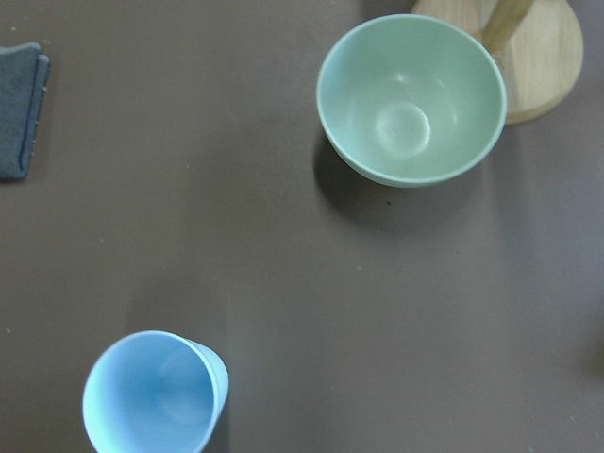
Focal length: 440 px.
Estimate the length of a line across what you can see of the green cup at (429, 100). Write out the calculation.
True size ≈ 13.4 cm
Opposite edges: (317, 100), (505, 100)
Apparent size = 505 - 317 = 188 px
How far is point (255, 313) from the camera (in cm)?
33.5
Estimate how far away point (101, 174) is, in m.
0.368
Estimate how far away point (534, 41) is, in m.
0.372
